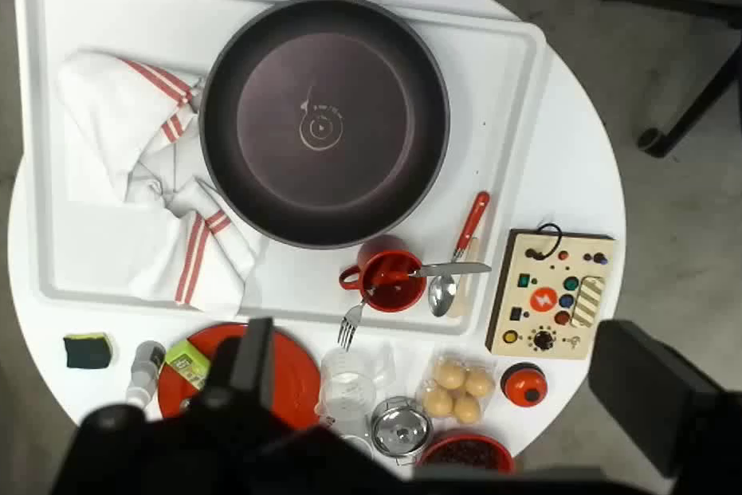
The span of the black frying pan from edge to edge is 30.4 centimeters.
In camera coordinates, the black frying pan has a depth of 75.4 centimeters.
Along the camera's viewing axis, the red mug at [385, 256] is 78.3 centimeters out.
